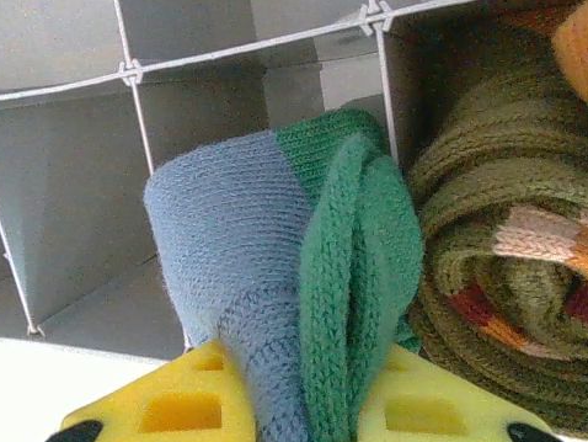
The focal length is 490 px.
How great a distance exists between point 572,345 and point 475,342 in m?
0.018

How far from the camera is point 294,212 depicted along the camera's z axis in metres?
0.090

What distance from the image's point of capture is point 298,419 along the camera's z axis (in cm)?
6.6

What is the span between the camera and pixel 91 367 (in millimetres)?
263

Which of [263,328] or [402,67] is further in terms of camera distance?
[402,67]

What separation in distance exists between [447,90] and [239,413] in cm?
8.8

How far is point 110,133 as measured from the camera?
0.603ft

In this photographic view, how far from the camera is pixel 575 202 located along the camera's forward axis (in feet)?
0.259

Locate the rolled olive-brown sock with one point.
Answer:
(522, 320)

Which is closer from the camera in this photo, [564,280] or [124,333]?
[564,280]

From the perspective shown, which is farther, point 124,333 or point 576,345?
point 124,333

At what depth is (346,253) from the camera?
0.072 metres

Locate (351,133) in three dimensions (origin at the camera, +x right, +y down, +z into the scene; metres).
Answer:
(0.012, -0.018, 0.099)

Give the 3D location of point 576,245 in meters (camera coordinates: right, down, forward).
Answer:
(0.046, 0.004, 0.078)

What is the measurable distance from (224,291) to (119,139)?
0.128 meters

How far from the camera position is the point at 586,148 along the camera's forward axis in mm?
82

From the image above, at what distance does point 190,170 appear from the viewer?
9.8 centimetres

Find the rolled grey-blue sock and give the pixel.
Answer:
(233, 257)

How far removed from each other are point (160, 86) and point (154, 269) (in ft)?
0.286
